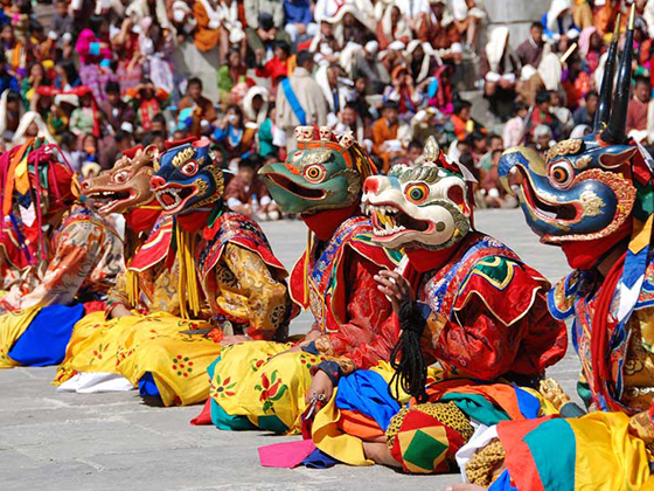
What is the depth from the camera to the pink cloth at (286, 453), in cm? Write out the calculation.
Edges: (258, 457), (316, 449)
True size across the line of sight: about 22.9 cm
Apparent size = sqrt((316 - 258)^2 + (457 - 449)^2) = 59 px
Focal length: about 1470 px
Distance from the camera = focal length * true size / apparent size = 1470 * 22.9 / 59 = 570.6 cm
